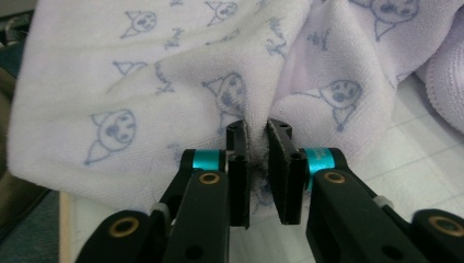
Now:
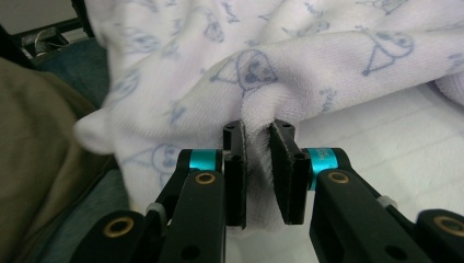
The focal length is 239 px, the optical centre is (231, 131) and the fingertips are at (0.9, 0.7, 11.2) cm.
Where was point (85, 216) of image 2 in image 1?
[27, 233]
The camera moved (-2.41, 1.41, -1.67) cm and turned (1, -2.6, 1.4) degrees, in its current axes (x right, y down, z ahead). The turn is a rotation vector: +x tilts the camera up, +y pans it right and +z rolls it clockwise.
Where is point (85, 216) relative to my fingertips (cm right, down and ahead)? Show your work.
Same point in image 1: (27, 233)
Lens distortion: small
Corrected for the turn = (27, 233) rotated by (-1, 2.6, -1.4) degrees = (46, 239)
Disparity in x = 46 - 85 = -39 px
Pixels from centre = 46 - 231 = -185 px
Depth = (focal length * move right - pixels from centre * move ahead) / disparity = (239 * (-2.41) - (-185) * (-1.67)) / (-39) = (-575.99 - 308.95) / (-39) = -884.94 / (-39) = 22.7 cm
Right of the camera ≈ -14.0 cm
Down from the camera ≈ 8.2 cm
From the fingertips = (right, down, depth) - fingertips = (-14.0, 8.2, 22.7) - (0.9, 0.7, 11.2) = (-14.9, 7.5, 11.5) cm
If I closed now, would that point be between the fingertips? no
